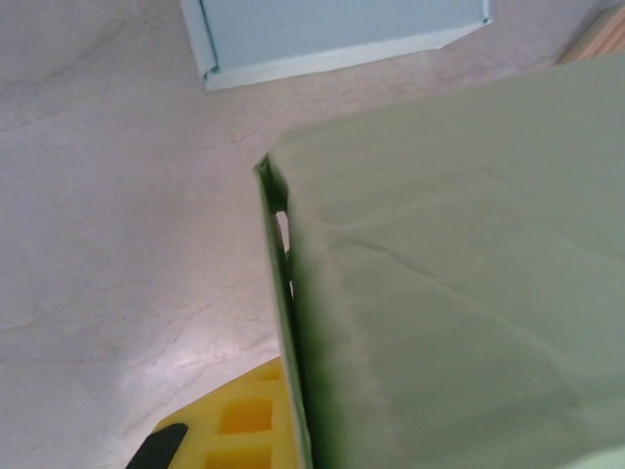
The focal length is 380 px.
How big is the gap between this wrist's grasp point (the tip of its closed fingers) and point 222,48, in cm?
14.1

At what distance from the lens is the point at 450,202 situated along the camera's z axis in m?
0.070

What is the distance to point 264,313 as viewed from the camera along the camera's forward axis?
0.784 ft

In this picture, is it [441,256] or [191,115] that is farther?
[191,115]

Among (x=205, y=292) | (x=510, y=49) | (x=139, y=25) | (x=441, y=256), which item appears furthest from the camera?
(x=510, y=49)

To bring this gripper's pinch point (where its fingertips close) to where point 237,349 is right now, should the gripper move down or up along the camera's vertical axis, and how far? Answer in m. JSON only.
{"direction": "down", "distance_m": 0.036}

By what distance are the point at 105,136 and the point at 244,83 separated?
7.6 cm

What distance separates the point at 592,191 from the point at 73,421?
26.3cm

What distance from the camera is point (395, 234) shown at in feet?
0.221

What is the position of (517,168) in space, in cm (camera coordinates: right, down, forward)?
(4.1, -1.3, 7.4)

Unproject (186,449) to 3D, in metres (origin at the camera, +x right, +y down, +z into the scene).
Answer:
(-0.018, 0.031, 0.056)

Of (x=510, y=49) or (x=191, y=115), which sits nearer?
(x=191, y=115)

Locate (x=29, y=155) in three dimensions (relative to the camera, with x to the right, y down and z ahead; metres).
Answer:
(-0.135, -0.039, 0.185)

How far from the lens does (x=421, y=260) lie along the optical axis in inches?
2.53

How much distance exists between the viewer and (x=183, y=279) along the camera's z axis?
0.219m

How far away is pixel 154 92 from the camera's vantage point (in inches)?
7.70

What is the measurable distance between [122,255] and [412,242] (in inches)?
7.25

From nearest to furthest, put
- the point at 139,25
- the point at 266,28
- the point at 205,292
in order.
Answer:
the point at 266,28 < the point at 139,25 < the point at 205,292

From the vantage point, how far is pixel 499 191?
0.071 meters

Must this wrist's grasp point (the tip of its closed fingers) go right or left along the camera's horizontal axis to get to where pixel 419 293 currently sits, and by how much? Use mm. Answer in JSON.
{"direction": "right", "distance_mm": 17}

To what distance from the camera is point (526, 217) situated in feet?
0.222

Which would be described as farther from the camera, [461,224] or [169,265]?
[169,265]

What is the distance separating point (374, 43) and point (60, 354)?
23.1 centimetres

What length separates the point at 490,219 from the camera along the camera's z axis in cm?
6.8

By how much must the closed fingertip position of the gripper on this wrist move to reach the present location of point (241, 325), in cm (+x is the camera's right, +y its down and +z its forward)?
(-4.1, 2.0, 14.3)

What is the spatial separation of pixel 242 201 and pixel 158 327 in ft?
0.287
